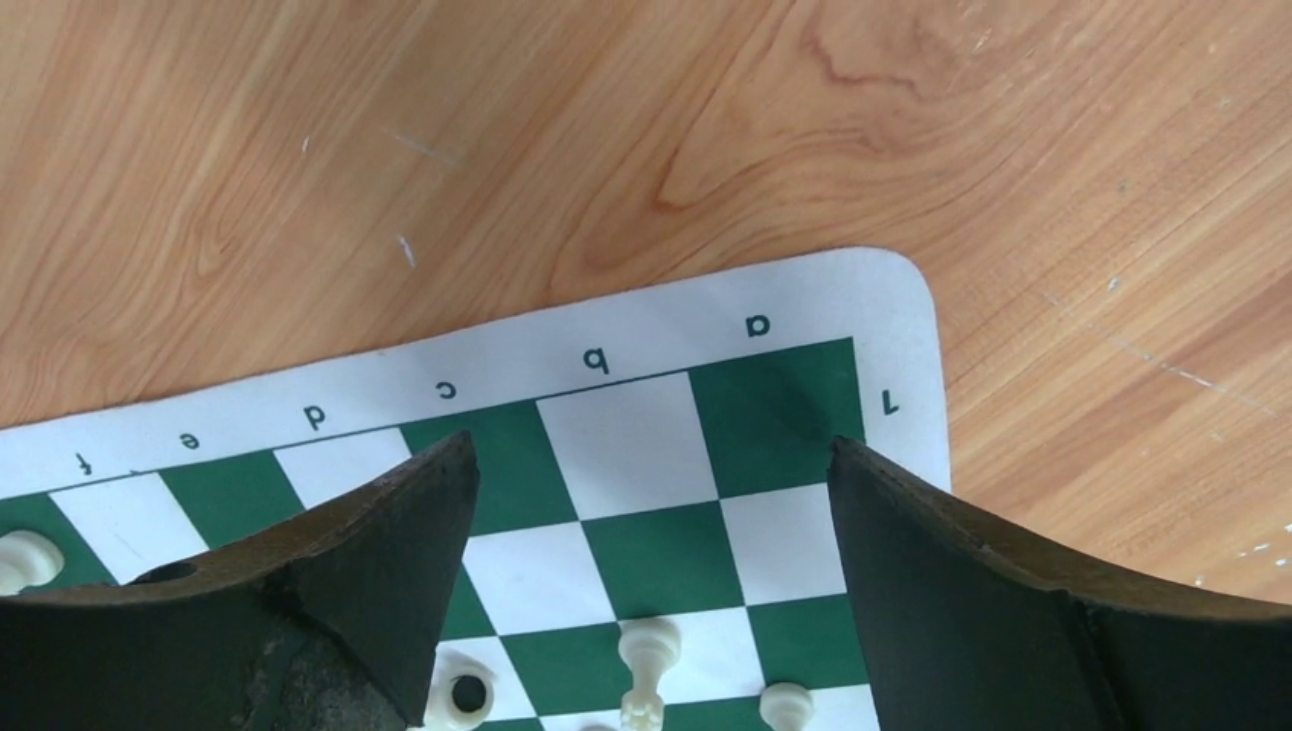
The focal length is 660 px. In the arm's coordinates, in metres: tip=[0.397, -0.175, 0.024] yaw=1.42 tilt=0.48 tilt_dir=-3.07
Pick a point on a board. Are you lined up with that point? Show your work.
Board: at (652, 404)
Going straight down, the gripper lands at: (656, 428)
Gap right in the picture ≈ -0.001 m
Gap up in the picture ≈ 0.006 m
Picture right, in the arm's axes = (cos(yaw), sin(yaw)) = (cos(1.42), sin(1.42)) = (0.150, 0.989)
Picture up, in the arm's axes = (-sin(yaw), cos(yaw)) = (-0.989, 0.150)
Move = gap right × picture right + gap up × picture up = -0.001 × (0.150, 0.989) + 0.006 × (-0.989, 0.150) = (-0.006, 0.000) m
Goal = tip + move = (0.397, -0.175) + (-0.006, 0.000) = (0.391, -0.175) m
Length of the move = √((-0.006)² + 0.000²) = 0.006 m
Lined up (within 0.02 m)? 0.006 < 0.02, so yes
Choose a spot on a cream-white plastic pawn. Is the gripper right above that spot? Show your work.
Cream-white plastic pawn: at (652, 638)
Going straight down, the gripper lands at: (656, 428)
Gap right in the picture ≈ 0.000 m
Gap up in the picture ≈ -0.067 m
Picture right, in the arm's axes = (cos(yaw), sin(yaw)) = (cos(1.42), sin(1.42)) = (0.150, 0.989)
Picture up, in the arm's axes = (-sin(yaw), cos(yaw)) = (-0.989, 0.150)
Move = gap right × picture right + gap up × picture up = 0.000 × (0.150, 0.989) + (-0.067) × (-0.989, 0.150) = (0.066, -0.010) m
Goal = tip + move = (0.397, -0.175) + (0.066, -0.010) = (0.463, -0.185) m
Length of the move = √(0.066² + (-0.010)²) = 0.067 m
Lined up (within 0.02 m)? 0.067 ≥ 0.02, so no
